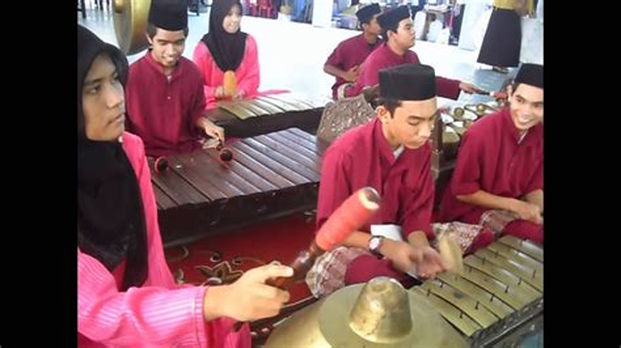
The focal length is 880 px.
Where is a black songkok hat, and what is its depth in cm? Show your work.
Location: (408, 83)
Edges: (380, 83), (434, 81)
Size in the image = √((434 − 380)² + (83 − 81)²) = 54 px
True size ≈ 20.9 cm
Distance from the camera = focal length × true size / size in the image = 880 × 20.9 / 54 = 340.6 cm
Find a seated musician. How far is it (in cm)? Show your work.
Location: (393, 179)
Edges: (364, 281), (412, 64)
Size in the image = √((412 − 364)² + (281 − 64)²) = 222 px
True size ≈ 89.6 cm
Distance from the camera = focal length × true size / size in the image = 880 × 89.6 / 222 = 355.2 cm
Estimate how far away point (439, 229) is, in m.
3.696
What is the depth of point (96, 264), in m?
3.334
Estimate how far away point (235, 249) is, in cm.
368.5
